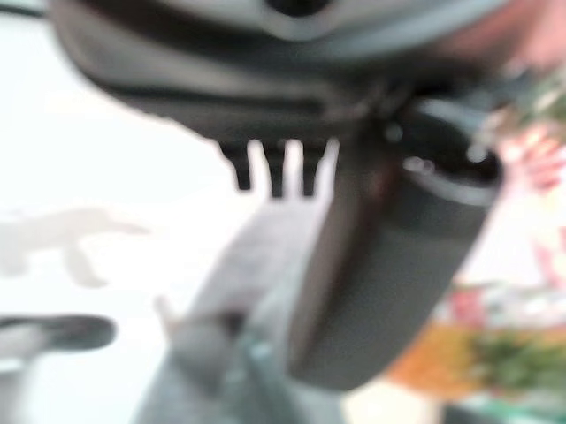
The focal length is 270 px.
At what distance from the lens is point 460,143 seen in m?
0.050

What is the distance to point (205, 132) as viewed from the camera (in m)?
0.069

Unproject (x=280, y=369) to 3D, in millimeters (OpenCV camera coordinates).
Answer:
(-12, 117, 214)

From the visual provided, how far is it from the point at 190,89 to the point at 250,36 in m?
0.016

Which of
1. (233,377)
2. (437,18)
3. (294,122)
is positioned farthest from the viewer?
(233,377)

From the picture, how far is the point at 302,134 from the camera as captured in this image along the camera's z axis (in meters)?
0.065

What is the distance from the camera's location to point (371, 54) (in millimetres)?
42

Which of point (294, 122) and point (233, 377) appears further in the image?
point (233, 377)

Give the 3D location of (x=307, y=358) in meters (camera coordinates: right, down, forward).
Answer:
(0.004, 0.043, 0.085)

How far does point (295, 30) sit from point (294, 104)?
0.52 inches

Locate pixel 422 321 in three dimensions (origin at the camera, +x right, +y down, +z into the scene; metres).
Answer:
(0.031, 0.024, 0.066)

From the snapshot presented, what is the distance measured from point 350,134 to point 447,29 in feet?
0.084

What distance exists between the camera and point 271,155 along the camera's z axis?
0.143 m

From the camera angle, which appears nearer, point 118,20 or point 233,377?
point 118,20

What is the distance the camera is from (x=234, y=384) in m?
0.206

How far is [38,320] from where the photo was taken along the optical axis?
33.8 centimetres

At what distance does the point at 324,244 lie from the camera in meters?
0.072

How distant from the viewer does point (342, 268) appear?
0.204 ft

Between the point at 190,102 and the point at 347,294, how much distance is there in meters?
0.055

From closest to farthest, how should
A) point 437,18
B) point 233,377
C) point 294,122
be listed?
point 437,18 → point 294,122 → point 233,377

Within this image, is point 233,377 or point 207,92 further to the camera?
point 233,377

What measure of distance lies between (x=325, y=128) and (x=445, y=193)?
0.029 m

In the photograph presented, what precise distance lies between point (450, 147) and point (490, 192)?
11mm
